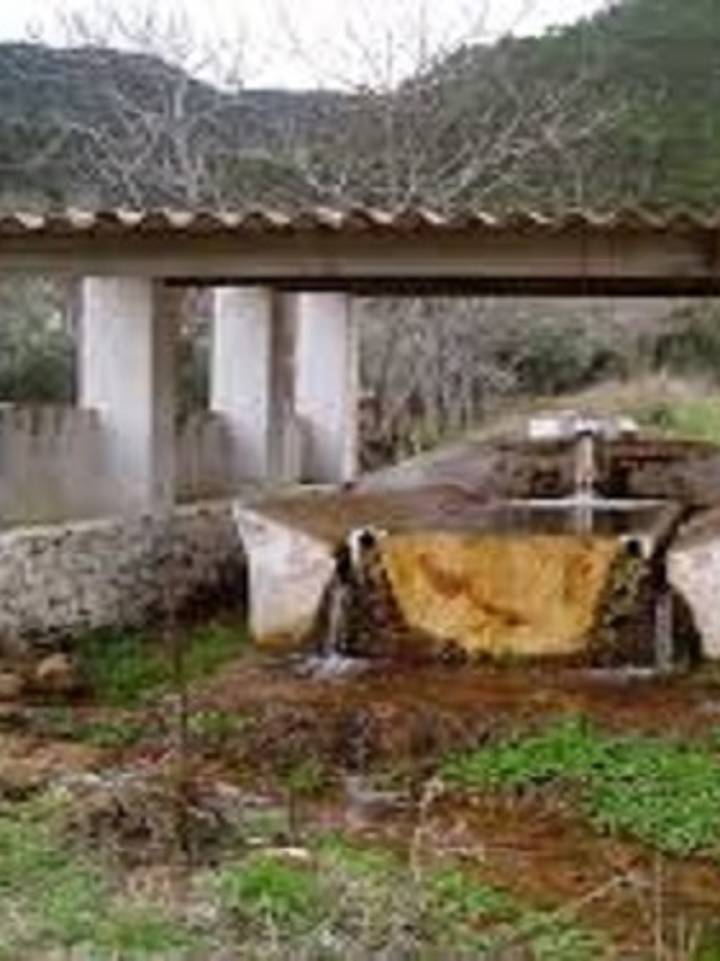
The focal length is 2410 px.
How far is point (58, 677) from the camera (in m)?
14.641
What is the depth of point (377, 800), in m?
12.098
